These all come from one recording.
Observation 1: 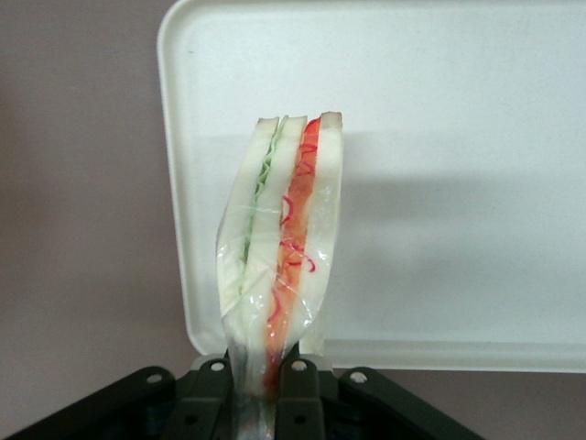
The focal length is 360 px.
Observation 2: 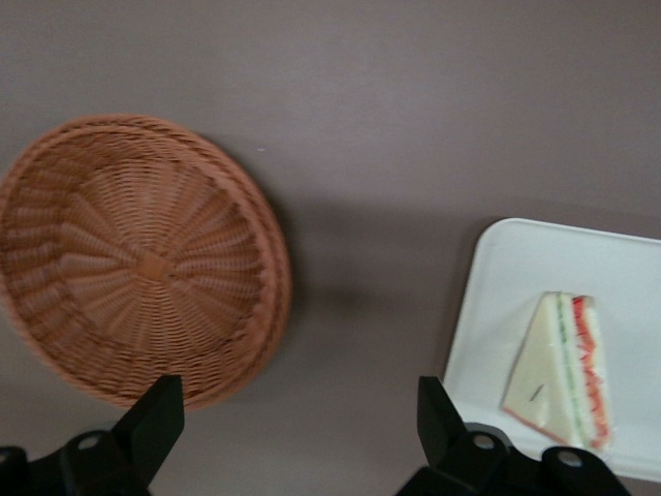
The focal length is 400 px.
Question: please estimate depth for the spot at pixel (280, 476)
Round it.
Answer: 0.49 metres

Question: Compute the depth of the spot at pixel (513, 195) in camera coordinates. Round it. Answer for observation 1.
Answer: 0.25 metres

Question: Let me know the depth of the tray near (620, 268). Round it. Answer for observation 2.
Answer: 0.40 metres

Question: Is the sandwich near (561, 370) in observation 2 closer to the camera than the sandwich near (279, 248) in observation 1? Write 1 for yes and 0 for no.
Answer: 0

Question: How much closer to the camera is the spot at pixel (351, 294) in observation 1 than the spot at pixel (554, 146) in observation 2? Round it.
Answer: 0.10 metres

